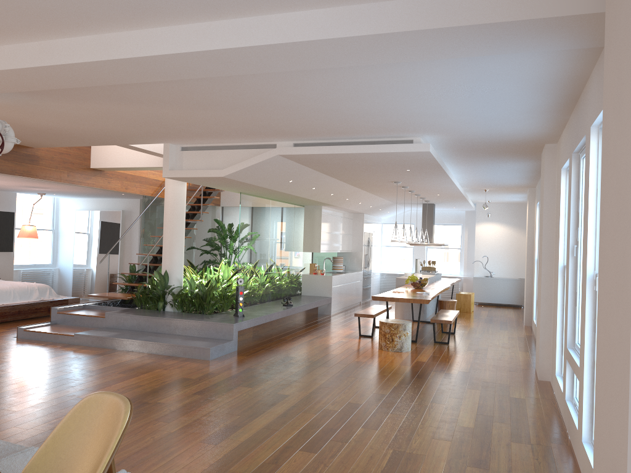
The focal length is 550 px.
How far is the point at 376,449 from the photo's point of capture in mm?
3956

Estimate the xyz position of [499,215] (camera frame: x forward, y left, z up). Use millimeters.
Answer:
(14621, -4922, 569)

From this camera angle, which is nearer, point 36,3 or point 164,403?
point 36,3

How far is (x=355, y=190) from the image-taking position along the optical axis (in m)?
10.3

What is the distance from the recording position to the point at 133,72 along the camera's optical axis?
3.80m

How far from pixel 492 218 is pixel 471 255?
1227 millimetres

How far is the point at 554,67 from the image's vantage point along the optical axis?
3.64 m

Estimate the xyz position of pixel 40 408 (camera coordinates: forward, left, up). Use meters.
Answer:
(4.65, 2.34, -1.46)

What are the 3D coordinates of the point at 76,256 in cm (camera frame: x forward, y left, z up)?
(1279, 559, -47)

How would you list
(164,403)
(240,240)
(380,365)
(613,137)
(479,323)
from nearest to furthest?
(613,137), (164,403), (380,365), (240,240), (479,323)

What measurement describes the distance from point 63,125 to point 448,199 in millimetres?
8184

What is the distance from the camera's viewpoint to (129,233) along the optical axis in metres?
12.5

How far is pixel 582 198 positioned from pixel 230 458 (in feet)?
11.4

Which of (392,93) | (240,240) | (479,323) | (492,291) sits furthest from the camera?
(492,291)

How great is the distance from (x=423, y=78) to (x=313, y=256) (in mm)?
8502

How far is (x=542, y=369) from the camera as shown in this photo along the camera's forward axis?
623 centimetres

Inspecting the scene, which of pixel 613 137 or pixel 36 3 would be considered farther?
pixel 36 3

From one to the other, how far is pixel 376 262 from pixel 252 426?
1112 centimetres

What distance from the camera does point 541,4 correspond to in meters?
2.69

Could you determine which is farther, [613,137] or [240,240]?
[240,240]

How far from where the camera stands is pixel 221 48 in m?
3.27

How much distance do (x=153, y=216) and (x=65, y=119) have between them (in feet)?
16.2

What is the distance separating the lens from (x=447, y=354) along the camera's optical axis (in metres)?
7.57
